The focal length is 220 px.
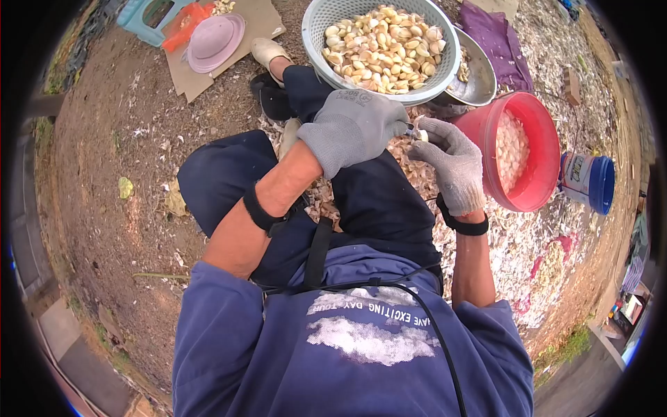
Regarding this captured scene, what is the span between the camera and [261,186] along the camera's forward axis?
244 mm

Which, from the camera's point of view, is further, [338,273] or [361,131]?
[338,273]

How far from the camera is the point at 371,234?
41.4 cm

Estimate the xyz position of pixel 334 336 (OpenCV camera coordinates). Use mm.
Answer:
(-3, 126, 193)

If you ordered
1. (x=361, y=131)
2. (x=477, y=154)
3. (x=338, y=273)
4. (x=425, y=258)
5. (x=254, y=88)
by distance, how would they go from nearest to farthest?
(x=361, y=131) < (x=477, y=154) < (x=338, y=273) < (x=425, y=258) < (x=254, y=88)

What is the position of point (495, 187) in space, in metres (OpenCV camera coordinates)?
(0.366, -0.058, 0.394)

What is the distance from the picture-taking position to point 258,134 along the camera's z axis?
506mm

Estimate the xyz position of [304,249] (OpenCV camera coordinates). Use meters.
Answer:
(-0.061, 0.067, 0.385)

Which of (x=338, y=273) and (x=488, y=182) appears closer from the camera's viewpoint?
(x=338, y=273)

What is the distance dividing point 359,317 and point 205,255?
21.9cm

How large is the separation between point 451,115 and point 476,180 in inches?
22.20

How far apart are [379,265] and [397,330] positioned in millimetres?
146

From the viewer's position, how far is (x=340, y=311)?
9.15 inches

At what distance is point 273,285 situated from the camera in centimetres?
38.6

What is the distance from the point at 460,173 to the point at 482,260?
0.487 ft

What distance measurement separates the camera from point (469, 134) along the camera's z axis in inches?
17.60

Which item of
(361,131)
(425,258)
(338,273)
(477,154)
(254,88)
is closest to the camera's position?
(361,131)

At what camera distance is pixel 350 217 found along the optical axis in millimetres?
412

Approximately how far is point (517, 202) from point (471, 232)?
12.97 inches

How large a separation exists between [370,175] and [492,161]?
283 millimetres

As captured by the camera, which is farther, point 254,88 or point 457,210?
point 254,88

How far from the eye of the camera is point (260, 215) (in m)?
0.245

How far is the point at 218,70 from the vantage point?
60.4 cm
